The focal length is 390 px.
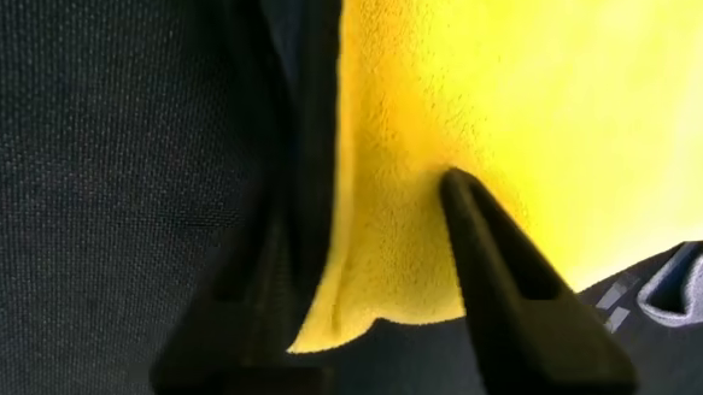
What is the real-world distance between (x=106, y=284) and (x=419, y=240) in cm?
10.5

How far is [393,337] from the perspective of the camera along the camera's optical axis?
20.0 centimetres

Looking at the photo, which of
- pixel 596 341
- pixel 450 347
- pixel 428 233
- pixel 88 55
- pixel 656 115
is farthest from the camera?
pixel 450 347

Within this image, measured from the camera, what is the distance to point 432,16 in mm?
109

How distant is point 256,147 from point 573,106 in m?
0.108

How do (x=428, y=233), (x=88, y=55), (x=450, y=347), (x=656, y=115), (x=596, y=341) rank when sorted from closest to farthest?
(x=596, y=341) → (x=88, y=55) → (x=428, y=233) → (x=656, y=115) → (x=450, y=347)

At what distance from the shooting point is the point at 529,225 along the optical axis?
0.465ft

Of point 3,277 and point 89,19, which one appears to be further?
point 3,277

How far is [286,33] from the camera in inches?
3.91

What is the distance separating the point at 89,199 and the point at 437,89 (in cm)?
10.8

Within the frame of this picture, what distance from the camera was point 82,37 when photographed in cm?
9.2

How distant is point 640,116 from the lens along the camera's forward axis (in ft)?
0.479

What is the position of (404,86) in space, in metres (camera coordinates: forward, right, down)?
(0.113, 0.015, -0.032)

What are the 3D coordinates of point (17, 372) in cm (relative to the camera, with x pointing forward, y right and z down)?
(13.0, -11.7, 6.1)

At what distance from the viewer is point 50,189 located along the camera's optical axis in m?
0.106

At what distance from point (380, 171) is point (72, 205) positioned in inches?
3.60

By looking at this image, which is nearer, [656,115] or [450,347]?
[656,115]

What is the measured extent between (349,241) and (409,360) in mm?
125

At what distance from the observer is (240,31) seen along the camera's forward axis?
4.05 inches

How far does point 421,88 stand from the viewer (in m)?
0.115

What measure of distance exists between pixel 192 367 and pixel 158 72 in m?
0.077

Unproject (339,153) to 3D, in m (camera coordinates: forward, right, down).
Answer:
(0.112, -0.004, -0.013)

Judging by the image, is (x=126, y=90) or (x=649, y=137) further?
(x=649, y=137)
